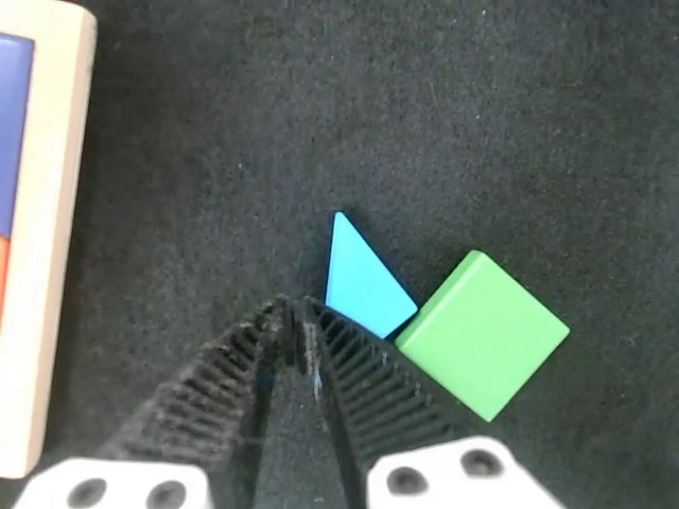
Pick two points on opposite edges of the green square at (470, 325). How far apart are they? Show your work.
Actual span ≈ 3.6 cm
Edges: (434, 294), (529, 377)
Span in pixels = sqrt((529 - 434)^2 + (377 - 294)^2) = 126 px
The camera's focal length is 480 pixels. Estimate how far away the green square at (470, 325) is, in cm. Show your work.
Depth = focal length * actual span / span in pixels = 480 * 3.6 / 126 = 13.7 cm
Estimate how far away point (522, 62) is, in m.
0.14
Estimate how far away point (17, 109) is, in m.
0.12
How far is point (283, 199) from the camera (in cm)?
13.5
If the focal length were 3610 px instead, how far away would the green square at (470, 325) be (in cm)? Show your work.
Depth = focal length * actual span / span in pixels = 3610 * 3.6 / 126 = 103.1 cm
